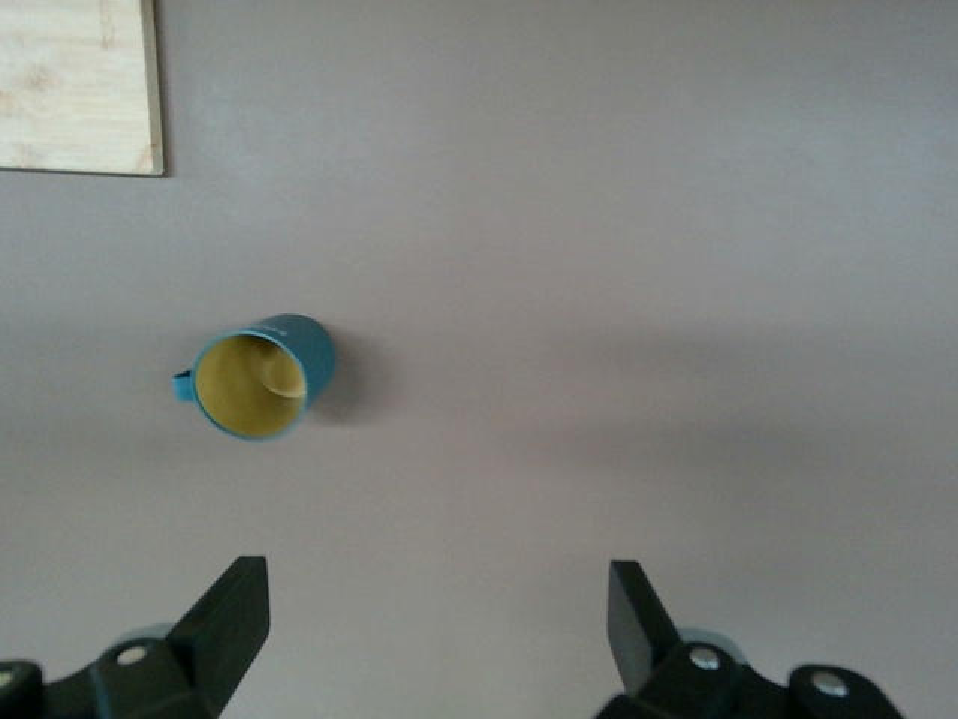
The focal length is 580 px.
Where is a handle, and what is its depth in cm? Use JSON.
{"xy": [184, 393], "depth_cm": 42.8}
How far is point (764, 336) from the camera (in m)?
0.500
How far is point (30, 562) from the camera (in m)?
0.545
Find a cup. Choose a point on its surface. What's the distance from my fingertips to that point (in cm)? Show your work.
Where the fingertips would meet: pixel (444, 572), depth ≈ 16.4 cm
Cup: pixel (255, 381), depth ≈ 49.3 cm
Forward = object depth − fingertip depth = 49.3 − 16.4 = 32.9 cm
Right of the fingertips ≈ -18.3 cm
Down from the fingertips ≈ -4.3 cm
Distance = √(forward² + right² + down²) = √(32.9² + (-18.3)² + (-4.3)²) = 37.9 cm
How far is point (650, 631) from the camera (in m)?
0.115
